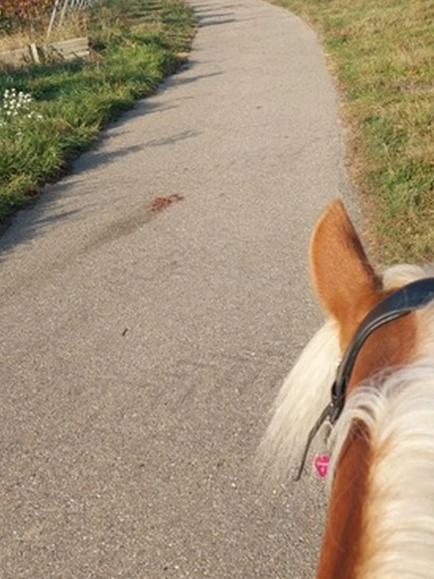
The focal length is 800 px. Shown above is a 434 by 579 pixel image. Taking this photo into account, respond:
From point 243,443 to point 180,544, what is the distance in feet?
2.37

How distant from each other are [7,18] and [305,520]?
18.5 meters

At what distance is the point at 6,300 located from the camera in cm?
584

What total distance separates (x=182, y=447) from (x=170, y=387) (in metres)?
0.62

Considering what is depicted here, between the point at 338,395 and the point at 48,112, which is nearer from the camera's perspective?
the point at 338,395

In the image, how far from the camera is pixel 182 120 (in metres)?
10.8

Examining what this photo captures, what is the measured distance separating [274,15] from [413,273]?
22.1 metres

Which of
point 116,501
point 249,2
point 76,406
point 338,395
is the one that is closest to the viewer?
point 338,395

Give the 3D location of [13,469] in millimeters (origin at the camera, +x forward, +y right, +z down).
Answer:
(3765, -960, 852)

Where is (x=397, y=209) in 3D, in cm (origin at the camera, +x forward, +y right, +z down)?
(593, 134, -59)

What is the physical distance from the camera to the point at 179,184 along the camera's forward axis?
8.20 metres

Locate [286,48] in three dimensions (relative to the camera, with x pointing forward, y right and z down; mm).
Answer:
(15600, 1338, -4617)

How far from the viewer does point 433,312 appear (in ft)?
4.25

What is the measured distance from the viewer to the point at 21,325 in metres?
5.42

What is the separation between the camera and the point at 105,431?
3955mm

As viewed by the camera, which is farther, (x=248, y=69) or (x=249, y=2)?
(x=249, y=2)

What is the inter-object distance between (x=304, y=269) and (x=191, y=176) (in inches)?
123

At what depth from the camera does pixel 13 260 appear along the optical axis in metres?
6.59

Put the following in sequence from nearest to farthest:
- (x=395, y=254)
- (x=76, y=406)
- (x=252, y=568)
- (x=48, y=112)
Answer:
(x=252, y=568), (x=76, y=406), (x=395, y=254), (x=48, y=112)

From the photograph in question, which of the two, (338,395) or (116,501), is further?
(116,501)

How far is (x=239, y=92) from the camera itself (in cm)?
1218

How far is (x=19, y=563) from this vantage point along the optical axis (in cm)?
311

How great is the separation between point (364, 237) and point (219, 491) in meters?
2.79
